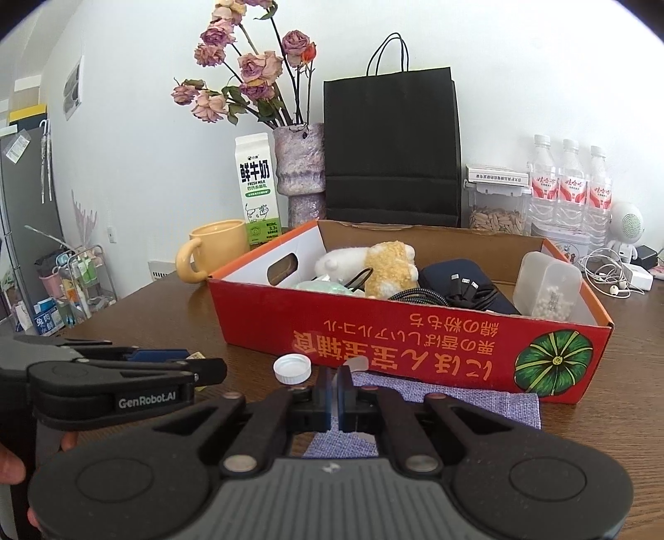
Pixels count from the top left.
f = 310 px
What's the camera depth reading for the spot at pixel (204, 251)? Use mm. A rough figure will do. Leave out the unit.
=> 434
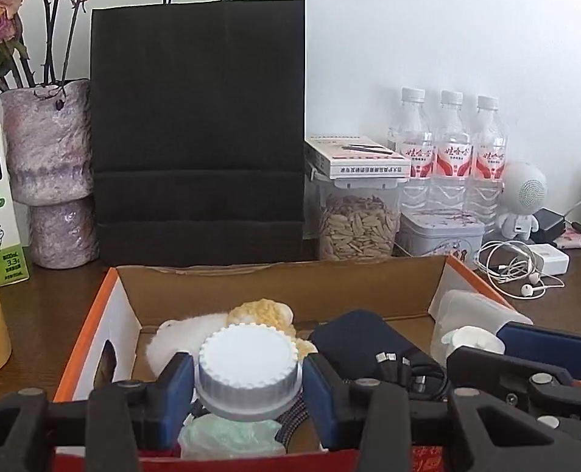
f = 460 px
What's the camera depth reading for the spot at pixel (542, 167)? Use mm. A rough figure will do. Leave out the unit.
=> 688
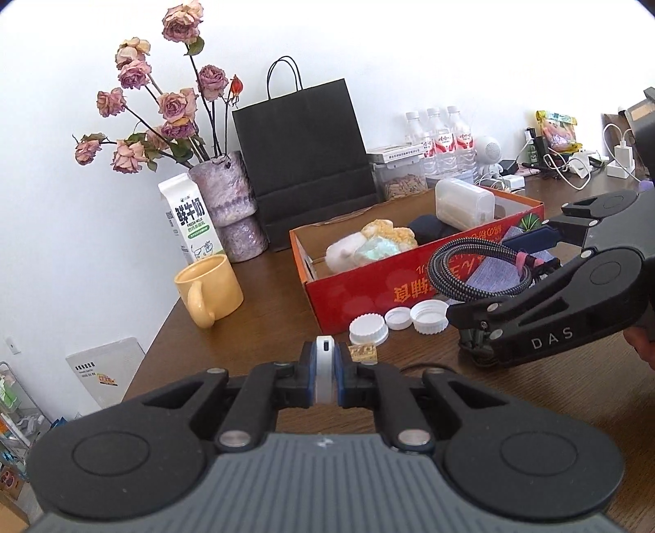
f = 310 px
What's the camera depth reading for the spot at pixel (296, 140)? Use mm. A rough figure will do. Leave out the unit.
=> 598
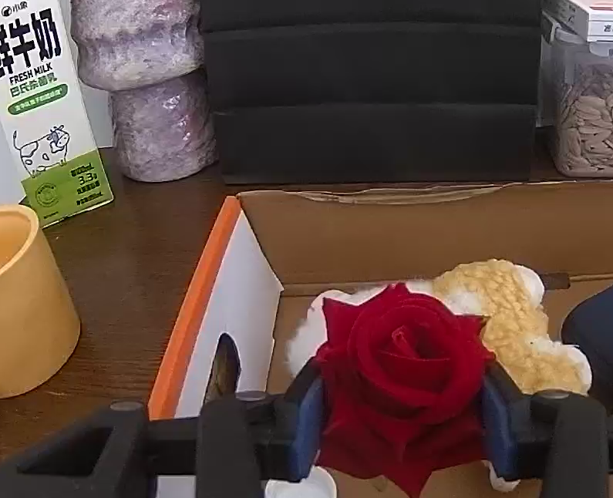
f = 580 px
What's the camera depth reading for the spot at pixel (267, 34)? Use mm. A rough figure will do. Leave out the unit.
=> 411
